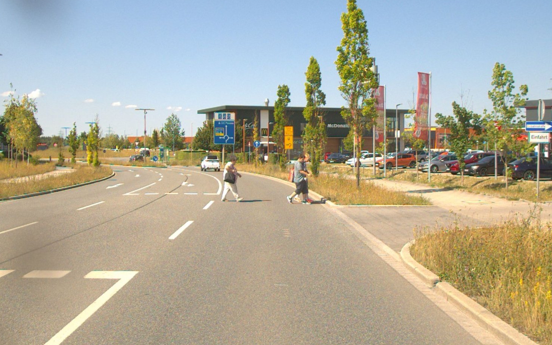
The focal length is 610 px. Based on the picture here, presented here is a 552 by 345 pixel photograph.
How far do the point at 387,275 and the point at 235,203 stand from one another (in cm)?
1139

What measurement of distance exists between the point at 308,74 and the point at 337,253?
24.7 meters

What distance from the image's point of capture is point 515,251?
23.0 ft

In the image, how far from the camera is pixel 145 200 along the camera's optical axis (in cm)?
1968

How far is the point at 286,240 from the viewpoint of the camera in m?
11.0

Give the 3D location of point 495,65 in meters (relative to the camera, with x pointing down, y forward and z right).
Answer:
(-4.93, 29.43, 10.53)

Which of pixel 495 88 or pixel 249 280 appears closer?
pixel 249 280

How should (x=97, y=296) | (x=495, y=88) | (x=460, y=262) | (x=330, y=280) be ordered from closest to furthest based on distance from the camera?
1. (x=97, y=296)
2. (x=460, y=262)
3. (x=330, y=280)
4. (x=495, y=88)

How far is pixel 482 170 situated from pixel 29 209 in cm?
3550

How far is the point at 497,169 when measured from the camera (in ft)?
133

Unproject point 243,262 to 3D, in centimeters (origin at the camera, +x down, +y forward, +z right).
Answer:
(122, 873, -47)

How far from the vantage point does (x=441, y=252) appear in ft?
27.4

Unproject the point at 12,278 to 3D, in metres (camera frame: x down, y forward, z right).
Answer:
(1.23, 7.34, -3.21)

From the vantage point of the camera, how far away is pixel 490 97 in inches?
1176

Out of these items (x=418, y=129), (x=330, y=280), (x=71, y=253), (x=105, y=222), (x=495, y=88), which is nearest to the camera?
(x=330, y=280)

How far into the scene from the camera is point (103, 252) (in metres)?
9.33

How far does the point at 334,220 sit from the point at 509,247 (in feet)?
23.1

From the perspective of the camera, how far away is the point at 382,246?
1055cm

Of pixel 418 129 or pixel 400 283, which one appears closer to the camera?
pixel 400 283

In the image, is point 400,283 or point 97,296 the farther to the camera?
point 400,283

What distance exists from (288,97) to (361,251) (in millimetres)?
35197

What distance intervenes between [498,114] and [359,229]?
19.9 m

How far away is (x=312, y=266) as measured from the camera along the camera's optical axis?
859 centimetres
